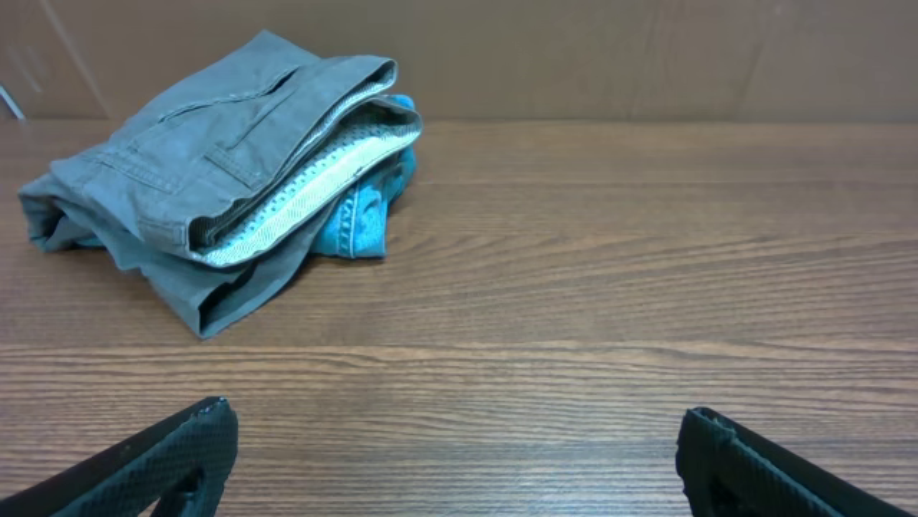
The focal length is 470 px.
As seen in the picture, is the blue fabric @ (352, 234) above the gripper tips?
yes
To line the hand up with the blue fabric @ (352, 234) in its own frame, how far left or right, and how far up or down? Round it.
left 3 inches, then down 3 inches
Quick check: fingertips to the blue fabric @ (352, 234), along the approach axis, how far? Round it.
10 inches
